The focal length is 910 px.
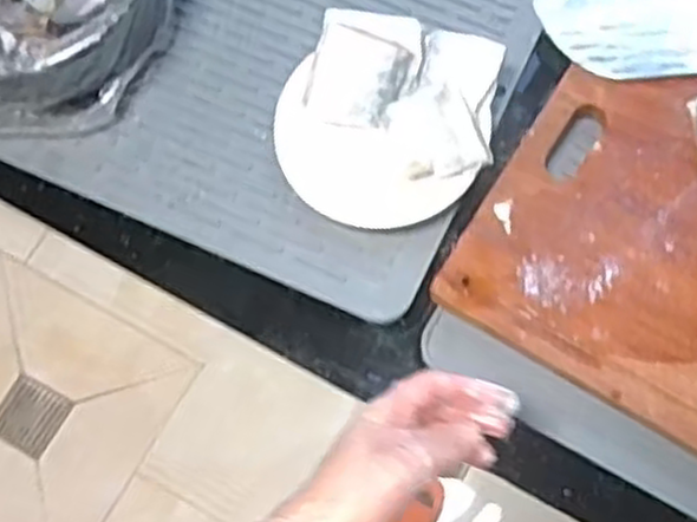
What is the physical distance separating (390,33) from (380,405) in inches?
11.14

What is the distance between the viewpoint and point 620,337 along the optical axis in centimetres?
58.1

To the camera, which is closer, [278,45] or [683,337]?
[683,337]

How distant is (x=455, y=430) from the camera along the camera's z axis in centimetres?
47.9

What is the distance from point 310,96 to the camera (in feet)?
2.168

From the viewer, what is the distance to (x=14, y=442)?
1481 mm

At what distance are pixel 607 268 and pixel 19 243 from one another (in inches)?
45.35

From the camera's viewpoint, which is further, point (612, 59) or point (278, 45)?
point (278, 45)

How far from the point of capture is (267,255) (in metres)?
0.671

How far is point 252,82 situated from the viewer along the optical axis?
2.348ft

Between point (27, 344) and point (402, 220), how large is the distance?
1020 millimetres

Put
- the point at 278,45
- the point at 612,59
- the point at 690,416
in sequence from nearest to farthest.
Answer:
the point at 690,416
the point at 612,59
the point at 278,45

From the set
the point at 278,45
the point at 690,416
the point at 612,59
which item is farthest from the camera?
the point at 278,45

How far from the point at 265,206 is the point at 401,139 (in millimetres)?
115

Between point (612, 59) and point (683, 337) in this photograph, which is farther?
point (612, 59)

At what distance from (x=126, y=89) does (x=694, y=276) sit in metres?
0.434

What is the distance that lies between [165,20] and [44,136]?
123mm

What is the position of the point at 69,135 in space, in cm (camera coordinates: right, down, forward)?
(-19.9, -9.2, 71.0)

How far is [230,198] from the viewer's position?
0.689 meters

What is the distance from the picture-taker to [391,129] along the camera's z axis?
64.1cm

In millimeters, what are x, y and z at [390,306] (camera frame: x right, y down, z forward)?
(31, 32, 640)

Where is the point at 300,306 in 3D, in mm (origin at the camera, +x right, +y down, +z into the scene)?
(-32, 33, 662)

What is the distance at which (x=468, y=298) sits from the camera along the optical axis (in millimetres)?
606
